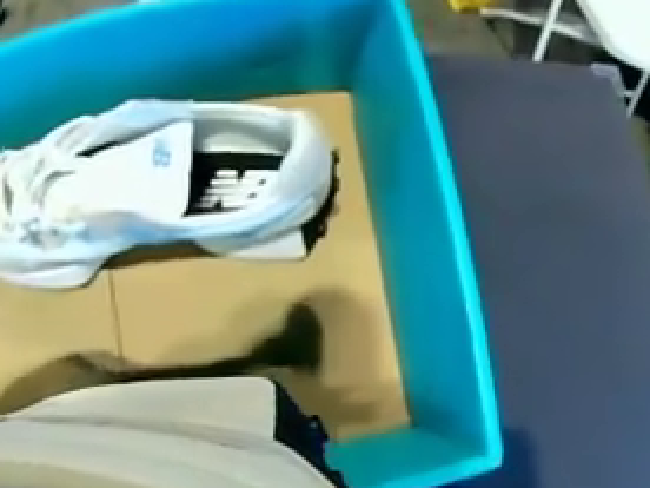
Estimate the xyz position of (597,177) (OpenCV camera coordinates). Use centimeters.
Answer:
(27.0, -7.9, 45.0)

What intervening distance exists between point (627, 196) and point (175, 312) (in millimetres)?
448

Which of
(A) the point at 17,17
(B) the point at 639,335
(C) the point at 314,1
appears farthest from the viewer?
(A) the point at 17,17

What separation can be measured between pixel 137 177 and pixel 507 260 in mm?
305

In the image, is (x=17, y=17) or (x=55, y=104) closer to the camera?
(x=55, y=104)

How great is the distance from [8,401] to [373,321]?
30.2cm

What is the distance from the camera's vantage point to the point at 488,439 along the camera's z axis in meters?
0.24

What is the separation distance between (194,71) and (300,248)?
155 millimetres

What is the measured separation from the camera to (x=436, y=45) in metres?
1.41

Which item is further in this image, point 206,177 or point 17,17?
point 17,17

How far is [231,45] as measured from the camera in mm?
324

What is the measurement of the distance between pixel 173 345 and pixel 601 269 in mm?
389

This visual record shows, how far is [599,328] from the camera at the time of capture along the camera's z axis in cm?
41.1

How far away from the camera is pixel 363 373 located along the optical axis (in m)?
0.37

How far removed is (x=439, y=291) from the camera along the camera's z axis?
11.12 inches

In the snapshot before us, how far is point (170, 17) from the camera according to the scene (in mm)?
278

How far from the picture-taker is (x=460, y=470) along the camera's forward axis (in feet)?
0.76

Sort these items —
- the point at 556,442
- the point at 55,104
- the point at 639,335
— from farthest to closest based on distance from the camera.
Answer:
the point at 639,335 → the point at 556,442 → the point at 55,104

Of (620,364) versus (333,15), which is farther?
(620,364)

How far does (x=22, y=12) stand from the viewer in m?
1.25

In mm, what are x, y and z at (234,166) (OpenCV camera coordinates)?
(-64, -57, 348)

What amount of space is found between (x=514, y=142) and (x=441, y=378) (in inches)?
10.22

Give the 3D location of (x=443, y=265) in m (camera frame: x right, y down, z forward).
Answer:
(0.066, 0.011, 0.273)
